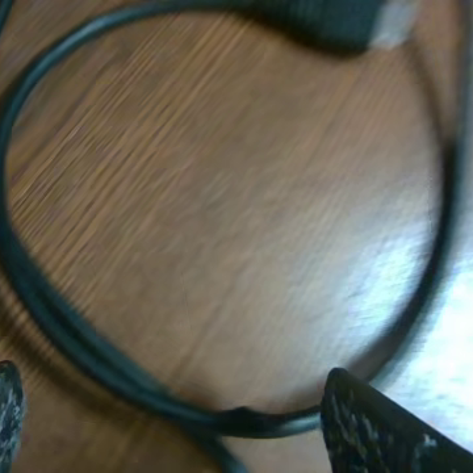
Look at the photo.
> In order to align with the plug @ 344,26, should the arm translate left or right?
right
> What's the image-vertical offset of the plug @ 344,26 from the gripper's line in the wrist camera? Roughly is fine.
up: 7 cm
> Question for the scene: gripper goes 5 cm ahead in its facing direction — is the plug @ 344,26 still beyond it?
yes
